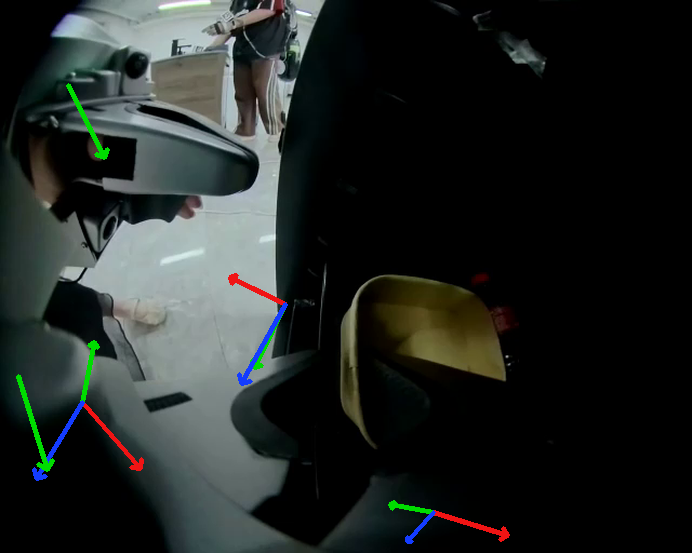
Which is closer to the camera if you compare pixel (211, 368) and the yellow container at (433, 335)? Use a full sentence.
Checking pixel (211, 368) against the yellow container at (433, 335), the one with less depth is the yellow container at (433, 335).
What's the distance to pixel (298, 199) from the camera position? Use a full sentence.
The z-distance from the camera to pixel (298, 199) is 13.2 centimeters.
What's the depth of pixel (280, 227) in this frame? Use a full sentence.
In camera coordinates, pixel (280, 227) has a depth of 16.2 centimeters.
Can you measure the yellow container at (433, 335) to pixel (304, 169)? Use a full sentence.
The 3D distance between the yellow container at (433, 335) and pixel (304, 169) comes to 18.1 centimeters.
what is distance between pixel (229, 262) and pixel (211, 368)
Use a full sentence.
Pixel (229, 262) and pixel (211, 368) sit about 39.0 centimeters from each other.
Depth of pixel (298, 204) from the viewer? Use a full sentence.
The scene depth at pixel (298, 204) is 13.7 centimeters.
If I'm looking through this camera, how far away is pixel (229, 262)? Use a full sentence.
The camera sees pixel (229, 262) at a depth of 56.7 centimeters.
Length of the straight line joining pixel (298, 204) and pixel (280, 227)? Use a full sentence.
Between pixel (298, 204) and pixel (280, 227), the distance is 3.9 centimeters.
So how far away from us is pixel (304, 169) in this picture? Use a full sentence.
Seen from the camera, pixel (304, 169) lies at a depth of 10.9 centimeters.
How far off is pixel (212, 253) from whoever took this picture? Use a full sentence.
The camera sees pixel (212, 253) at a depth of 55.6 centimeters.
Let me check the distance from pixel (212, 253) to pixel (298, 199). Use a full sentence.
Going straight from pixel (212, 253) to pixel (298, 199) covers 66.2 centimeters.
